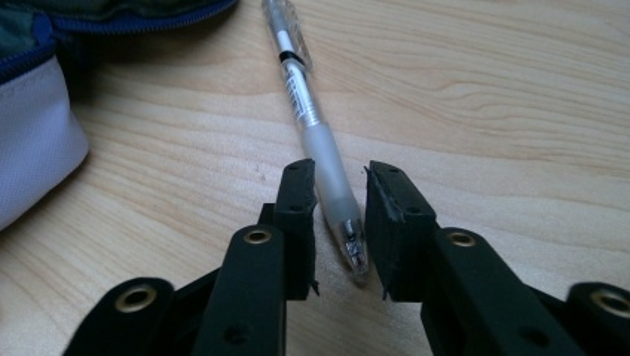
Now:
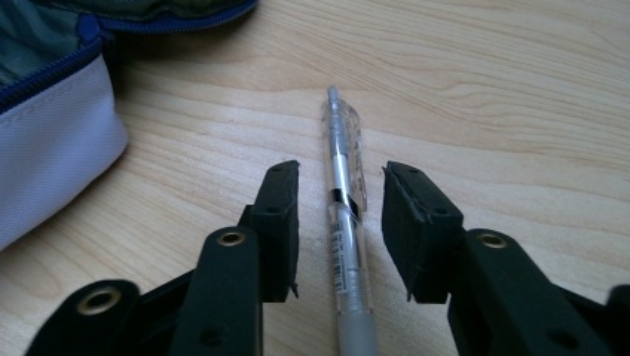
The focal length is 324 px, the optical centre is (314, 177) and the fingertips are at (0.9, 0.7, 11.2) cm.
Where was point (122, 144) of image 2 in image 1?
[82, 153]
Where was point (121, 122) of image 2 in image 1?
[80, 128]
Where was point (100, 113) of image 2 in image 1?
[54, 118]
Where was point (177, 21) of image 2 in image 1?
[140, 20]
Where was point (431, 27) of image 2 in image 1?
[426, 22]
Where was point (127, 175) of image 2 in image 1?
[86, 188]
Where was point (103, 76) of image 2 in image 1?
[57, 78]
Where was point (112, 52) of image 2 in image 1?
[74, 55]
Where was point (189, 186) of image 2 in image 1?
[151, 200]
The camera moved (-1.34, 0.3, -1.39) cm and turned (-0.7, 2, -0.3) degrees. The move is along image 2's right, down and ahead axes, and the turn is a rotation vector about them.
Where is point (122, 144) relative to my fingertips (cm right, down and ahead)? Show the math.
In image 1: (82, 153)
Lens distortion: small
Without the rotation = (82, 153) rotated by (0.7, -2, 0.3) degrees = (64, 147)
Disparity in x = 64 − 122 = -58 px
Pixels from centre = 64 − 314 = -250 px
Depth = (focal length × move right − pixels from centre × move ahead) / disparity = (324 × (-1.34) − (-250) × (-1.39)) / (-58) = (-434.16 − 347.5) / (-58) = -781.66 / (-58) = 13.5 cm
Right of the camera = (x − centre x) × depth / focal length = (122 − 314) × 13.5 / 324 = -8.0 cm
Down from the camera = (y − centre y) × depth / focal length = (144 − 177) × 13.5 / 324 = -1.4 cm
Offset = (right, down, depth) − fingertips = (-8.0, -1.4, 13.5) − (0.9, 0.7, 11.2) = (-8.9, -2.1, 2.3) cm
Would the fingertips close on that exact spot? no
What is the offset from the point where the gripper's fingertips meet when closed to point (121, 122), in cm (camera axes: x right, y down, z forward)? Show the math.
In image 1: (80, 128)
Lens distortion: small
Without the rotation = (80, 128) rotated by (0.7, -2, 0.3) degrees = (62, 121)
Disparity in x = 62 − 121 = -59 px
Pixels from centre = 62 − 314 = -252 px
Depth = (focal length × move right − pixels from centre × move ahead) / disparity = (324 × (-1.34) − (-252) × (-1.39)) / (-59) = (-434.16 − 350.28) / (-59) = -784.44 / (-59) = 13.3 cm
Right of the camera = (x − centre x) × depth / focal length = (121 − 314) × 13.3 / 324 = -7.9 cm
Down from the camera = (y − centre y) × depth / focal length = (122 − 177) × 13.3 / 324 = -2.3 cm
Offset = (right, down, depth) − fingertips = (-7.9, -2.3, 13.3) − (0.9, 0.7, 11.2) = (-8.8, -3.0, 2.1) cm
Would the fingertips close on that exact spot? no
